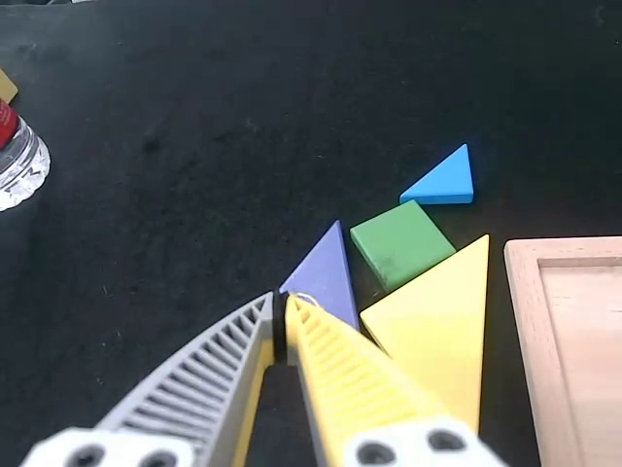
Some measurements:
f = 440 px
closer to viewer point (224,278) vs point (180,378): point (180,378)
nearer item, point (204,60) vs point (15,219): point (15,219)
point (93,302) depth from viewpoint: 22.2 centimeters
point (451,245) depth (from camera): 19.4 centimeters
